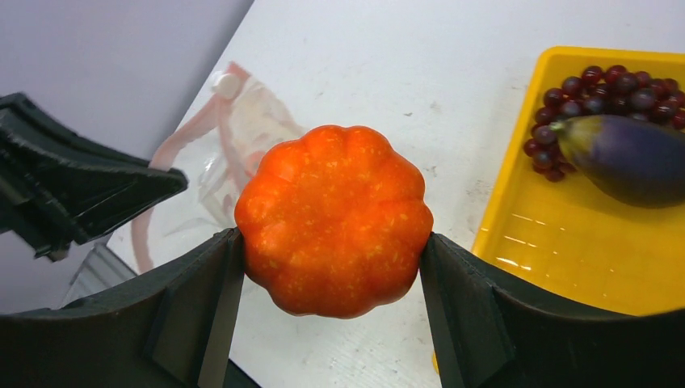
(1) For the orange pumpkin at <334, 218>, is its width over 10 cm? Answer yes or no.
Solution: no
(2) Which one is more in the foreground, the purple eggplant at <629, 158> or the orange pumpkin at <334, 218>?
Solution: the orange pumpkin
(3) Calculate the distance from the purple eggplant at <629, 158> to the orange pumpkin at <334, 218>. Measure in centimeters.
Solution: approximately 29.7 cm
